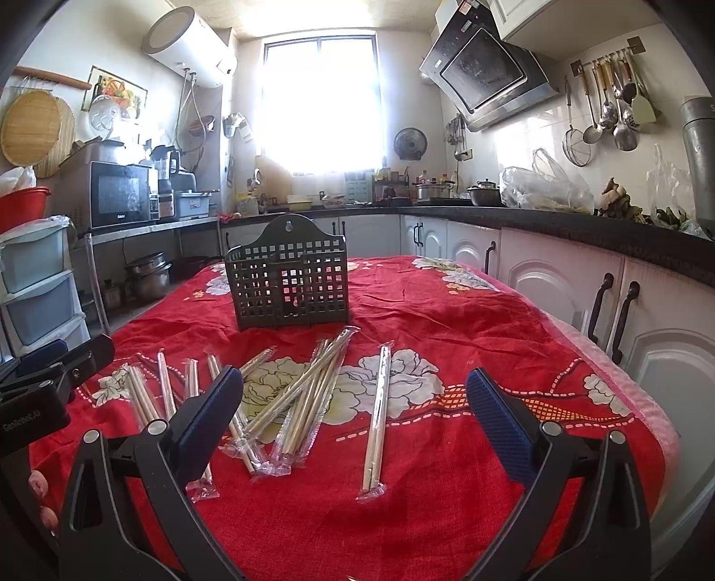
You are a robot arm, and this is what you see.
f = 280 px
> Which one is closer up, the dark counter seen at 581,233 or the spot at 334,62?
The dark counter seen at 581,233
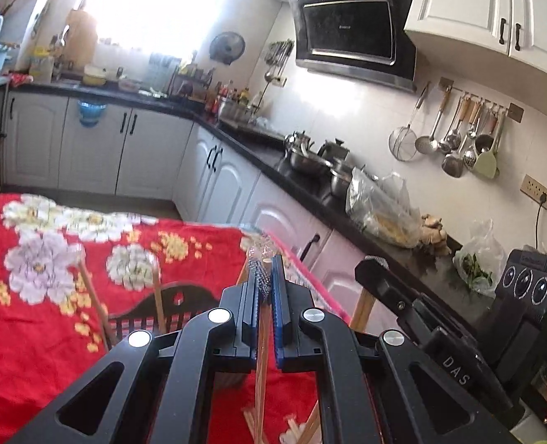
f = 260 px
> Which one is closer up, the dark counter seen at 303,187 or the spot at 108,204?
The dark counter seen at 303,187
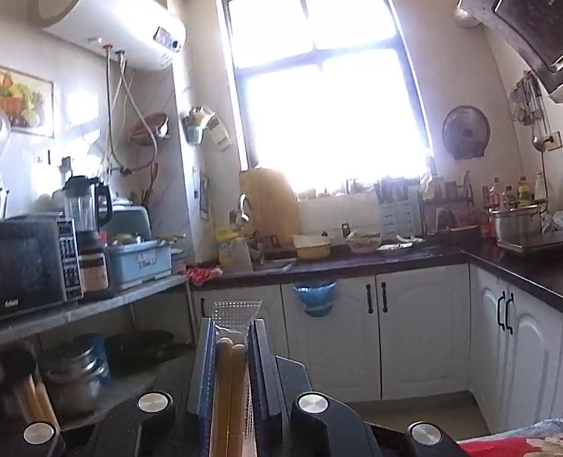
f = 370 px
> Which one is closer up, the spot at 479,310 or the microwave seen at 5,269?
The microwave seen at 5,269
